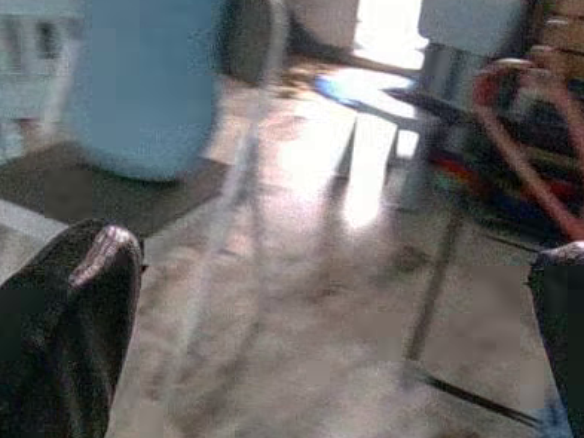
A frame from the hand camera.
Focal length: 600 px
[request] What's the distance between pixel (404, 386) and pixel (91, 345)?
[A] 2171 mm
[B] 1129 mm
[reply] B
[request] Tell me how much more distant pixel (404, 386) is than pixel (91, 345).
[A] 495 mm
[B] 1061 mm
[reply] B
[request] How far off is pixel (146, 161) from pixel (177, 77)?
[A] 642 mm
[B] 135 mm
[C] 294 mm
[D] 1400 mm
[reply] B
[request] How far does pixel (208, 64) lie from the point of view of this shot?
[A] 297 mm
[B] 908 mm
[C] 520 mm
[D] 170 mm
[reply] B
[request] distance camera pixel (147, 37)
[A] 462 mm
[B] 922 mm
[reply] B
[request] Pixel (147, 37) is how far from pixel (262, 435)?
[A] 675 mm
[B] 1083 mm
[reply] A
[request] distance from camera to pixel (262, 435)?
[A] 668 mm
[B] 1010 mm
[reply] B
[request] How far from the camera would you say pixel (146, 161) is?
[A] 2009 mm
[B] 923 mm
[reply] B
